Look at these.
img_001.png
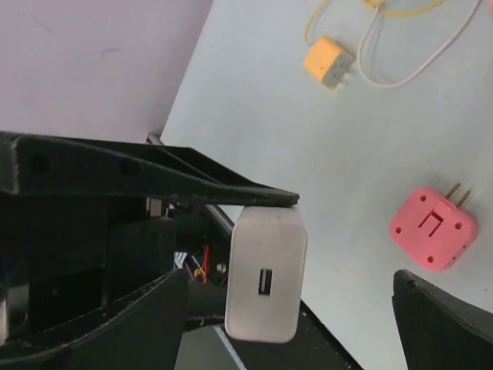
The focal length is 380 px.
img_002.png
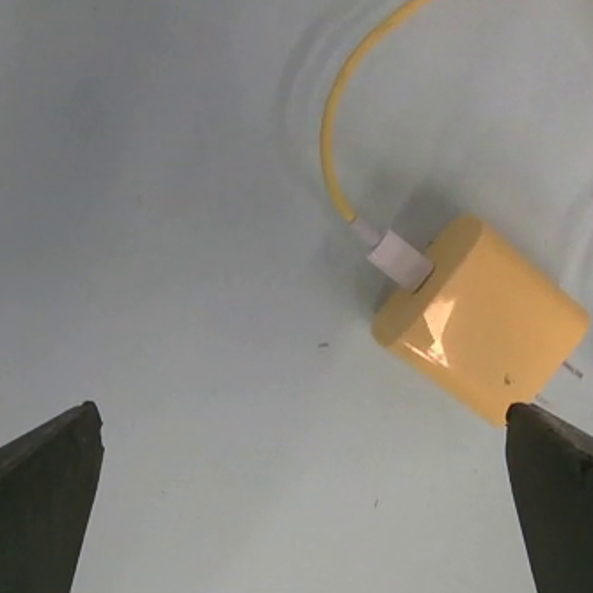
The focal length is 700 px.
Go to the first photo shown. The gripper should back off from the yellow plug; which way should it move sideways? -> left
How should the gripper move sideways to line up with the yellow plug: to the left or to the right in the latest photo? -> right
